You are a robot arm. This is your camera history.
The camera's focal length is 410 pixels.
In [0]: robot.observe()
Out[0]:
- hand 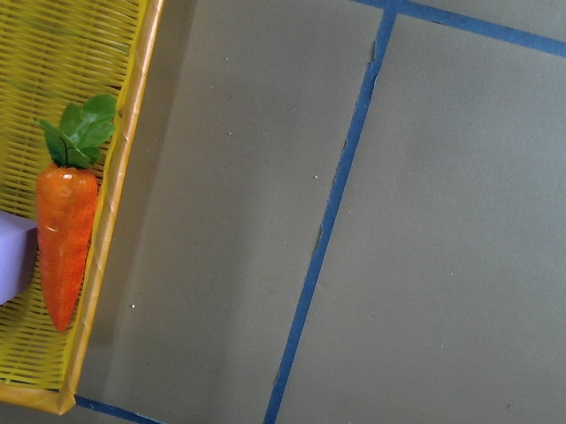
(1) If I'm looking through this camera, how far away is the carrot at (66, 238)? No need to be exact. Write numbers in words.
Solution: three hundred ten millimetres
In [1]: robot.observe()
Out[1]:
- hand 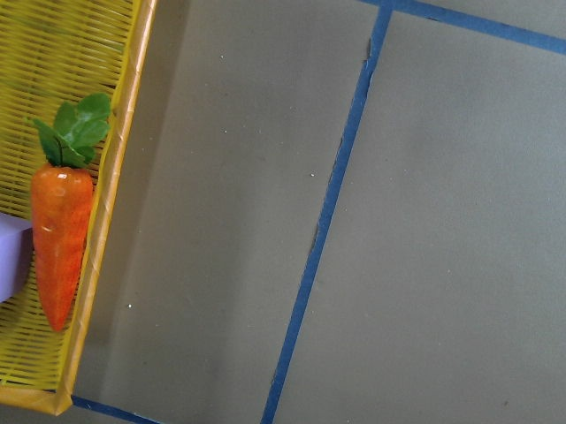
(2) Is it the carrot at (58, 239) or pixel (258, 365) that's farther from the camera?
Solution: pixel (258, 365)
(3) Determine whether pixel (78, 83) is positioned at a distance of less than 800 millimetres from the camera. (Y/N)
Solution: Y
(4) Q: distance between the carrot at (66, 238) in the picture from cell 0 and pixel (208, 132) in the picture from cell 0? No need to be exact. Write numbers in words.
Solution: one hundred thirty-five millimetres
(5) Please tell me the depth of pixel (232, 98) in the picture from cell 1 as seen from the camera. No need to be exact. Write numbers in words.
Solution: three hundred twenty-two millimetres
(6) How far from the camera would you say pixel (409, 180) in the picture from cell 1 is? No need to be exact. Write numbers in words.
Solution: three hundred twenty-five millimetres
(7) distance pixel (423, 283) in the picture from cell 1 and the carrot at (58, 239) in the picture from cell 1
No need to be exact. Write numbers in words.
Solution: two hundred ninety-one millimetres
